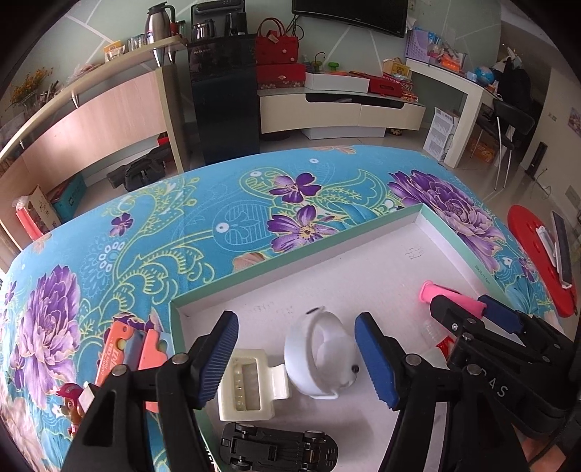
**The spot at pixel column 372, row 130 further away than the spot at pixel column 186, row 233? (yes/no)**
yes

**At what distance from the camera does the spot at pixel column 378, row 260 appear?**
21.8 centimetres

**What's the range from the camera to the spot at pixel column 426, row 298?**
17.1 centimetres

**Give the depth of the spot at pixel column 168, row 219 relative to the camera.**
24.4 centimetres

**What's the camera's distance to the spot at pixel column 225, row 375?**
12.4 centimetres

